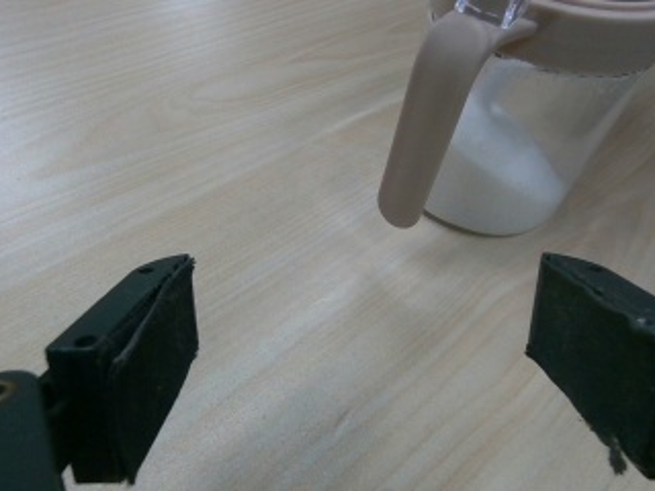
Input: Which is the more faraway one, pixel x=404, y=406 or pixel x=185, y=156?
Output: pixel x=185, y=156
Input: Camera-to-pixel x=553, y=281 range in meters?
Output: 0.087
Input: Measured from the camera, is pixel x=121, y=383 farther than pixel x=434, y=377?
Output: No
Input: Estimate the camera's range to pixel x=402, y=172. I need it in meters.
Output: 0.145
